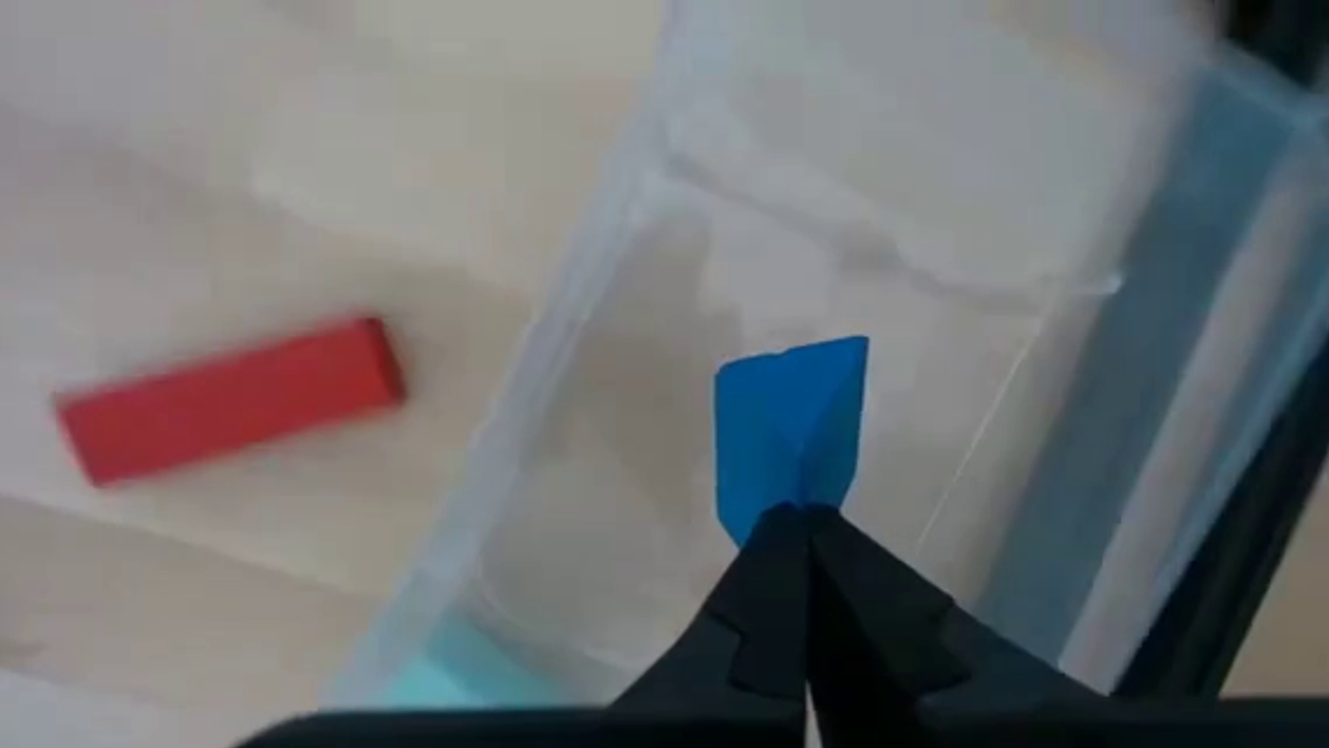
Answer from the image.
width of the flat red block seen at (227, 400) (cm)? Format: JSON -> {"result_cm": 2.5}
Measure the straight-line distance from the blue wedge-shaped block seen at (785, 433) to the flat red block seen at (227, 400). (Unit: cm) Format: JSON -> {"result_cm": 15.3}
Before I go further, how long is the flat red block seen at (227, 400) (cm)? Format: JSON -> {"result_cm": 8.1}
